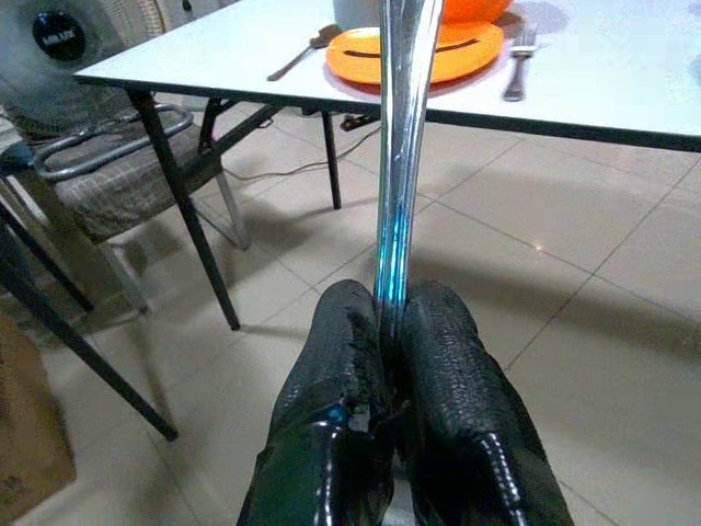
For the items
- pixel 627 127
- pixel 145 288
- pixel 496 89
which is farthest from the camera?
pixel 145 288

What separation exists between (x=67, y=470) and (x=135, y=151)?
68.5 cm

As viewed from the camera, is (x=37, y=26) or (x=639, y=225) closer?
(x=37, y=26)

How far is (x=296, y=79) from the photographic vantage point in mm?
544

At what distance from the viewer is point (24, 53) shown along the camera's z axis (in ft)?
2.899

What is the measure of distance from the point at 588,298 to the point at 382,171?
1097 mm

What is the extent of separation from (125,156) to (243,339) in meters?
0.506

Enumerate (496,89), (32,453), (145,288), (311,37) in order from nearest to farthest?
(496,89) < (311,37) < (32,453) < (145,288)

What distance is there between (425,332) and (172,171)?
82.6 centimetres

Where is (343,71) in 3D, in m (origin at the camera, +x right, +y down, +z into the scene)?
(-0.010, -0.216, 0.514)

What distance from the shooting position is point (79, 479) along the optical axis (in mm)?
880

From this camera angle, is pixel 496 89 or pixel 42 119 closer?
pixel 496 89

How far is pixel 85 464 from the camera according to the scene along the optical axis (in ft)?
2.950

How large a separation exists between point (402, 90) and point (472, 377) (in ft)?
0.188

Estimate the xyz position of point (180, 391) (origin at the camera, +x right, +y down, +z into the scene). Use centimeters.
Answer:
(-38.4, 29.9, 98.8)

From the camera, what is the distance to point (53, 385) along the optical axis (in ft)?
3.406

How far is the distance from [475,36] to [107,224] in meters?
0.852

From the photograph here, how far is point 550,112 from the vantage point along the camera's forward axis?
0.410 meters

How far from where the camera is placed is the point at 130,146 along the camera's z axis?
1026 millimetres

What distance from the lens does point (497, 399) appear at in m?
0.062

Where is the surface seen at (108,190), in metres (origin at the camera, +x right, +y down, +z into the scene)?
(-0.529, -0.147, 0.960)

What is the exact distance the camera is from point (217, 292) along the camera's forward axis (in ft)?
3.269

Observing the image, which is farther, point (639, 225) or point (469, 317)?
point (639, 225)
